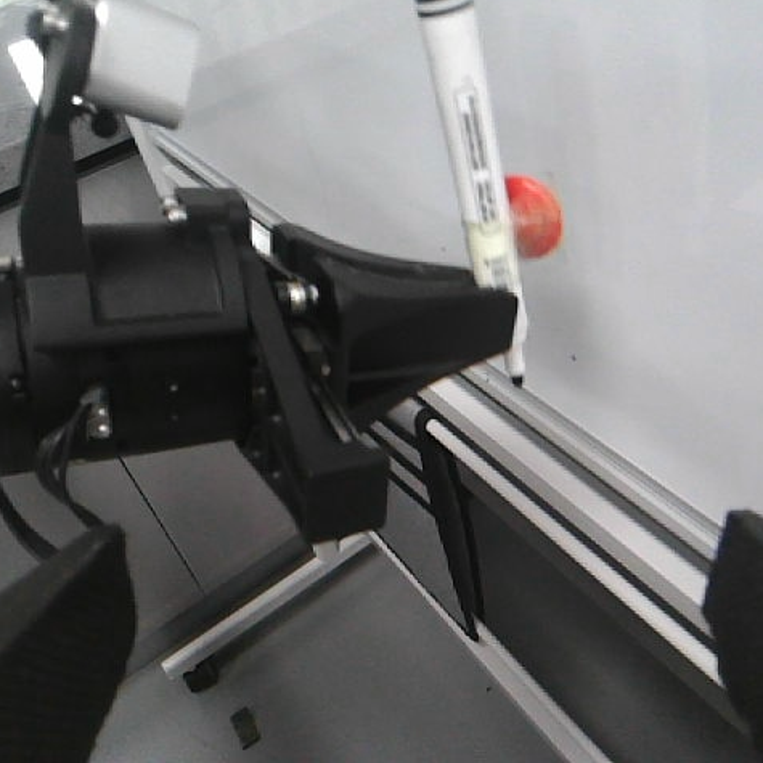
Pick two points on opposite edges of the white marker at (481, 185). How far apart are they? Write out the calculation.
Real size: about 1.4 cm
Edges: (457, 191), (503, 181)
Size in pixels = sqrt((503 - 457)^2 + (191 - 181)^2) = 47 px
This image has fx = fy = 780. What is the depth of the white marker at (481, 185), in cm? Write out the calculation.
Depth = focal length * real size / size in pixels = 780 * 1.4 / 47 = 23.2 cm
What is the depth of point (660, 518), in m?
0.343
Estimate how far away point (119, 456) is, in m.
0.210
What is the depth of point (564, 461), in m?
0.413
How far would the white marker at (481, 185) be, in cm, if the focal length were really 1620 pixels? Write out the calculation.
Depth = focal length * real size / size in pixels = 1620 * 1.4 / 47 = 48.3 cm
